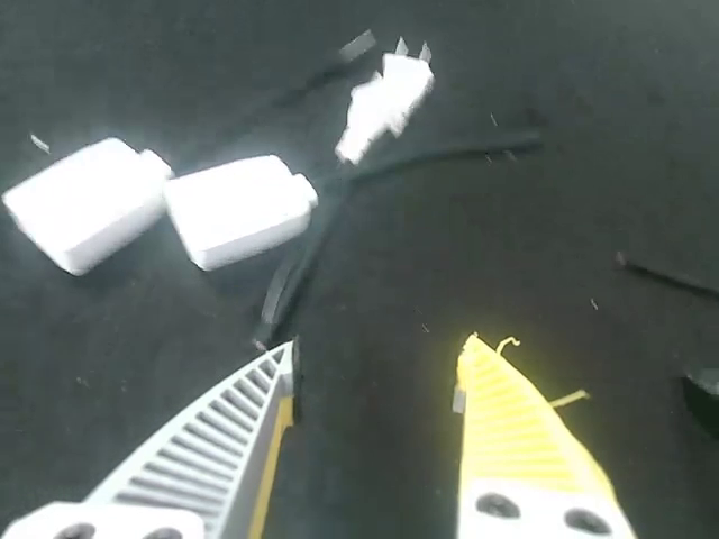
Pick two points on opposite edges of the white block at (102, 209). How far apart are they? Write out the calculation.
Actual size: about 4.0 cm
Opposite edges: (66, 158), (125, 242)
Size in pixels = sqrt((125 - 66)^2 + (242 - 158)^2) = 103 px
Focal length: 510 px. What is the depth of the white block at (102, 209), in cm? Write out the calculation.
Depth = focal length * actual size / size in pixels = 510 * 4.0 / 103 = 19.8 cm
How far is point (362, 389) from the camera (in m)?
0.19
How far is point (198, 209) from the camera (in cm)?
19.5
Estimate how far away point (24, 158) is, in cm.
22.0
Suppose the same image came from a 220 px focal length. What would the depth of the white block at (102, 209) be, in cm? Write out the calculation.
Depth = focal length * actual size / size in pixels = 220 * 4.0 / 103 = 8.5 cm
